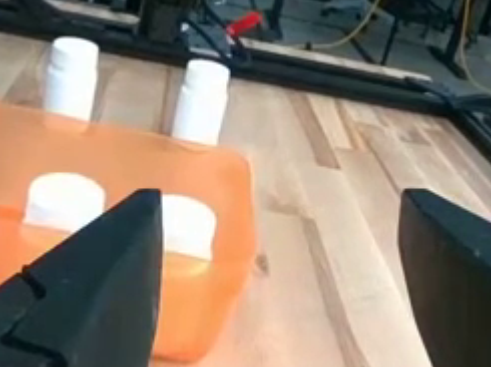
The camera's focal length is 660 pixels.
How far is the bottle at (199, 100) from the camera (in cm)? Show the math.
True size ≈ 4.0 cm
Edges: (178, 95), (225, 107)
Size in pixels = √((225 - 178)² + (107 - 95)²) = 49 px
Distance from the camera = focal length × true size / size in pixels = 660 × 4.0 / 49 = 53.9 cm
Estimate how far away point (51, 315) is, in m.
0.065
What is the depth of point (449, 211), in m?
0.096
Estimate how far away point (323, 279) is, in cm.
42.4
